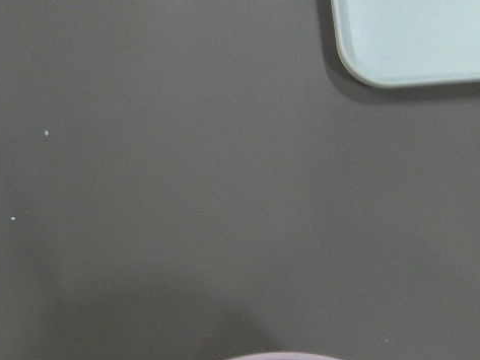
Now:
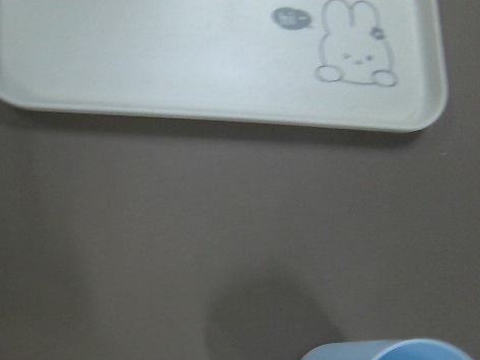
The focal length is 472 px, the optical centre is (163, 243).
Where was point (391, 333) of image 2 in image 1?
out of view
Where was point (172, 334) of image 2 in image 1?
out of view
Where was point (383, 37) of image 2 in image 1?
out of view
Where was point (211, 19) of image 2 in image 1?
out of view
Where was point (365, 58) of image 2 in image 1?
out of view
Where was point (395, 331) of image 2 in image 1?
out of view
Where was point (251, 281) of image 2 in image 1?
out of view
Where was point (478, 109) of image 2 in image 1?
out of view
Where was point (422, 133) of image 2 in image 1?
out of view
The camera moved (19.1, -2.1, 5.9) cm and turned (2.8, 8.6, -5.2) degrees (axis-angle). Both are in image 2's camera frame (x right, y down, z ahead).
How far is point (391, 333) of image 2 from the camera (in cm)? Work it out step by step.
In image 1: out of view, so can't triangulate
Depth by eye ≈ 30.4 cm
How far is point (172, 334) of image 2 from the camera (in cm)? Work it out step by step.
In image 1: out of view, so can't triangulate
Depth by eye ≈ 28.0 cm
